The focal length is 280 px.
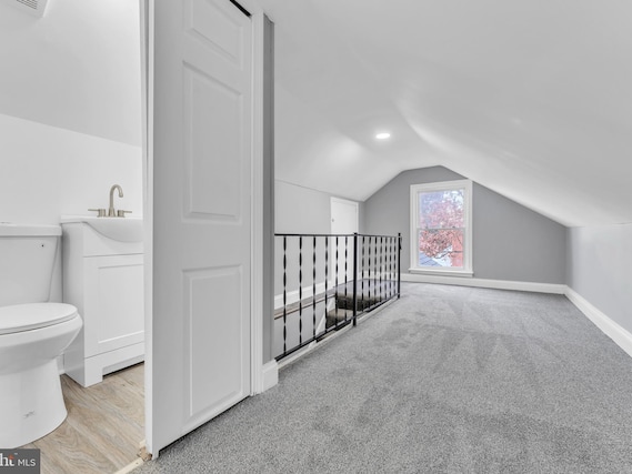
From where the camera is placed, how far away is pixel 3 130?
165cm

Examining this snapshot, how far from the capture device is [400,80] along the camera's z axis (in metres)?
1.92

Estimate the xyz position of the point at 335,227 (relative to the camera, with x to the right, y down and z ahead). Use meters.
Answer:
(0.35, -0.18, 4.97)

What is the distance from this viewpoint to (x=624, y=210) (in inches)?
75.7

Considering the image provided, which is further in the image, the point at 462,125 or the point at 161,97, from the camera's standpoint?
the point at 462,125

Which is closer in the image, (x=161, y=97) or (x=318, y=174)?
(x=161, y=97)

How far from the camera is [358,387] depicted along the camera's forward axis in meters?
1.58

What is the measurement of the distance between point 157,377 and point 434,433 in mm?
1164

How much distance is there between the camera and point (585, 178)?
1.79m

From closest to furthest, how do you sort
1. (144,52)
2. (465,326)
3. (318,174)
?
1. (144,52)
2. (465,326)
3. (318,174)

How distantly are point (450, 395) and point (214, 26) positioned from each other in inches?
86.2

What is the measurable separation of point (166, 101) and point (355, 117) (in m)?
2.22

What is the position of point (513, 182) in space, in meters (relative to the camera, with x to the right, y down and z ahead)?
(2.20, -0.61, 3.14)

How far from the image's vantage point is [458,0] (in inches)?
39.1

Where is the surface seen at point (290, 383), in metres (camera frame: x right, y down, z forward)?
(-0.15, 0.84, 1.64)

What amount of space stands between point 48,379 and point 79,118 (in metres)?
1.56

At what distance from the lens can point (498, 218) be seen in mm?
4635

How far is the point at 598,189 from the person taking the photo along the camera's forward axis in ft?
6.08

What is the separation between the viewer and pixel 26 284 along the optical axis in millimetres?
1671

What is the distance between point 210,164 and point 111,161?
4.27ft

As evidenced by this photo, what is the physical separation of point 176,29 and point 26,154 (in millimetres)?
1356

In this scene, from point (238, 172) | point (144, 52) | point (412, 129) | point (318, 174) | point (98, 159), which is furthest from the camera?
point (318, 174)
